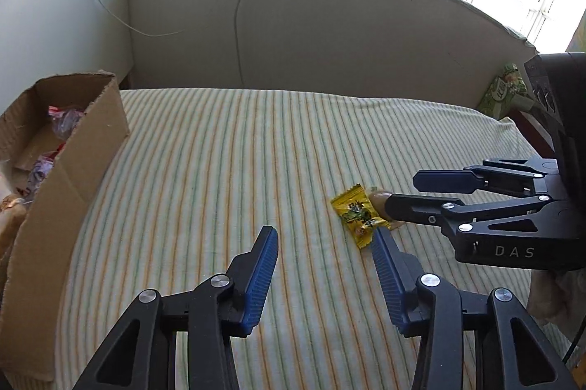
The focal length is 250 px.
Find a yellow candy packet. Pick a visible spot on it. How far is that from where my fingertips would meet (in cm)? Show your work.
Where the fingertips would meet: at (324, 233), depth ≈ 13.1 cm
Yellow candy packet: at (351, 205), depth ≈ 19.5 cm
Ahead = object depth - fingertip depth = 19.5 - 13.1 = 6.4 cm
Right of the fingertips ≈ 2.1 cm
Down from the fingertips ≈ -0.6 cm
Distance = √(ahead² + right² + down²) = √(6.4² + 2.1² + (-0.6)²) = 6.8 cm
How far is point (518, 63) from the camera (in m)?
0.72
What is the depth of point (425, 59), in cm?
67.5
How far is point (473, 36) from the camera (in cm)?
63.2
